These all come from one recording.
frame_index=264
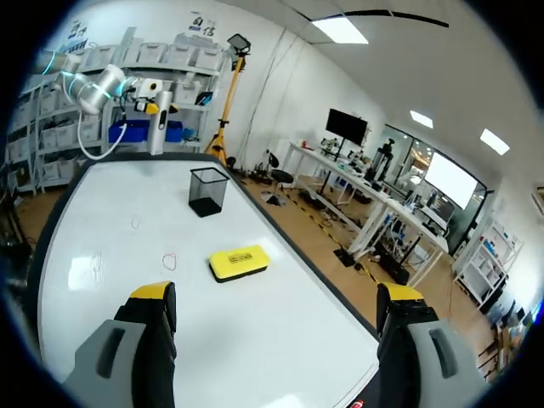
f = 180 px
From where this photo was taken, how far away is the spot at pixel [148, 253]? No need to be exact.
Maybe 0.3 meters.
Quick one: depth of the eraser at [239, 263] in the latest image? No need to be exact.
Maybe 0.3 meters.
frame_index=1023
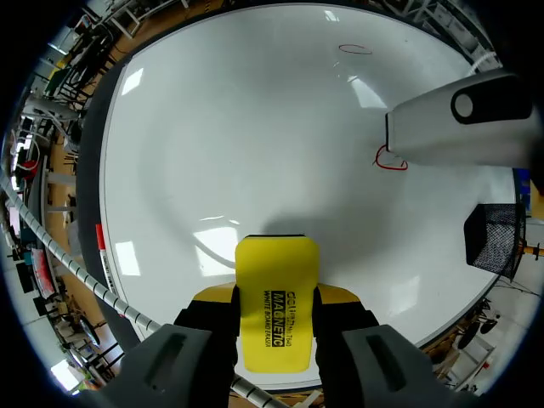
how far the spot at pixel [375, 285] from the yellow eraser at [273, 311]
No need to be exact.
Roughly 0.1 meters.
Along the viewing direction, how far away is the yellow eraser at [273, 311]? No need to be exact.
Estimated at 0.1 meters.
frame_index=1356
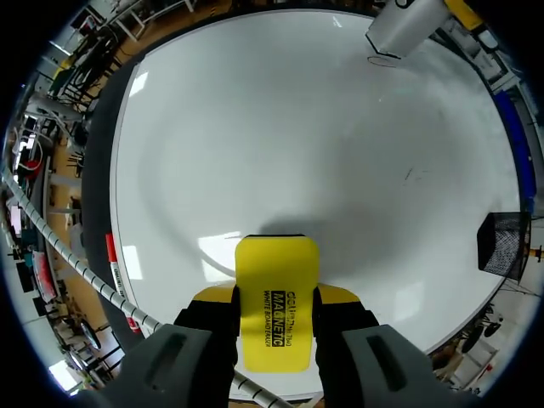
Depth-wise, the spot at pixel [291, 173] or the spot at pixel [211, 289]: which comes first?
The spot at pixel [211, 289].
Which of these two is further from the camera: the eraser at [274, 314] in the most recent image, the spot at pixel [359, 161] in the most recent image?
I think the spot at pixel [359, 161] in the most recent image.
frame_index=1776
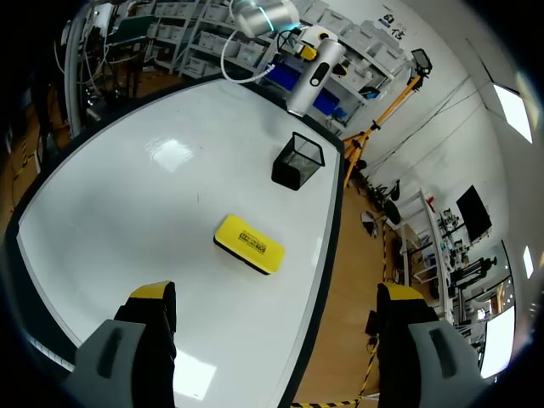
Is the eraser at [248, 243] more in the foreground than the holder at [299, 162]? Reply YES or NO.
YES.
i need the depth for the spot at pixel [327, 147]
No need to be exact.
Roughly 0.6 meters from the viewpoint.
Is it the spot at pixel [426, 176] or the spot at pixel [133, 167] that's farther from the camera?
The spot at pixel [426, 176] is further away.
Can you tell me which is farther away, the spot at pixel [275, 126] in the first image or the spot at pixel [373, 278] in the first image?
The farther one is the spot at pixel [275, 126] in the first image.
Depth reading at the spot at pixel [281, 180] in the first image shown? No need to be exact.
2.1 meters.
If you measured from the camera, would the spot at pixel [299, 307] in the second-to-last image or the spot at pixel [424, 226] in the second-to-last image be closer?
Closer: the spot at pixel [299, 307] in the second-to-last image
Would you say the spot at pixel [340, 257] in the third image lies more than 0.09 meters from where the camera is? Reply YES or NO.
YES.
